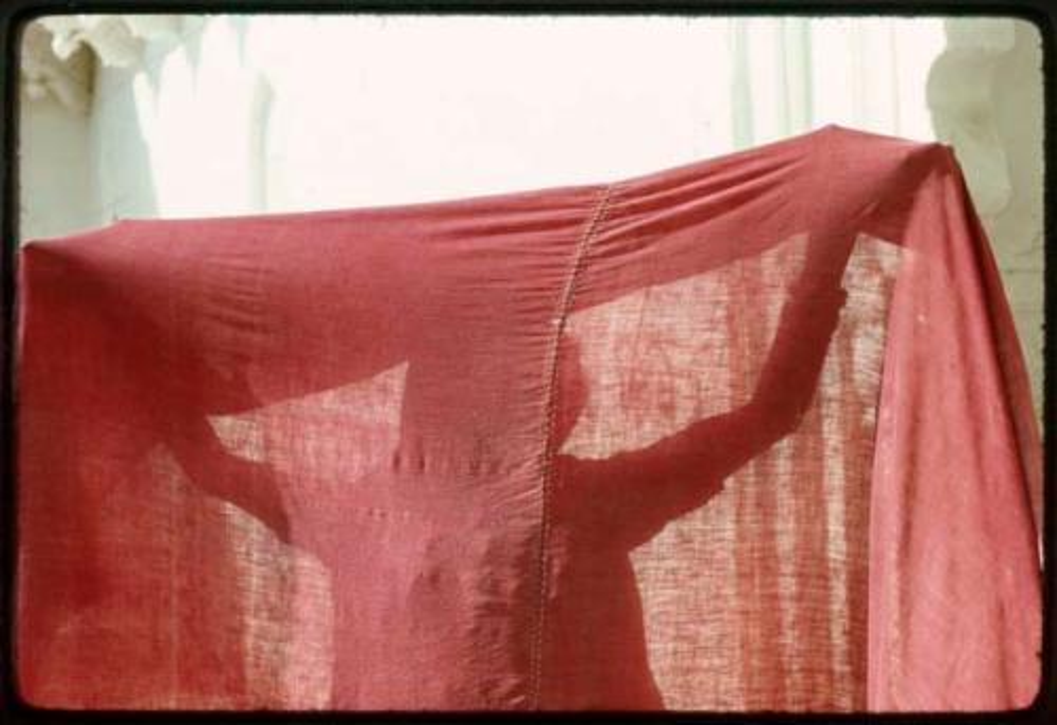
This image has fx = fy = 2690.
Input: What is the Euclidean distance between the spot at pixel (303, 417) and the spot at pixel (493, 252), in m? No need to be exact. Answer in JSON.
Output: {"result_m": 0.3}
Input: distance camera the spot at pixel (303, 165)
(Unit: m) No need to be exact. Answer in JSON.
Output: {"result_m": 4.7}
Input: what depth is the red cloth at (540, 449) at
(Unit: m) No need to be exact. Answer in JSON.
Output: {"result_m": 3.6}
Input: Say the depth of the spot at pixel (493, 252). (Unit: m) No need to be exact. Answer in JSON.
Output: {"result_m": 3.7}
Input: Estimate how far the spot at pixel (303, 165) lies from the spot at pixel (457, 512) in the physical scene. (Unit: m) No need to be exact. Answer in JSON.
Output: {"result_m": 1.3}
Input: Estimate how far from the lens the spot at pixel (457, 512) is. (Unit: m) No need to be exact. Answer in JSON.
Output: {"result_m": 3.6}
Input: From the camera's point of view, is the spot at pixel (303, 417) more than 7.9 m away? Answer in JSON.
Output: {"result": false}
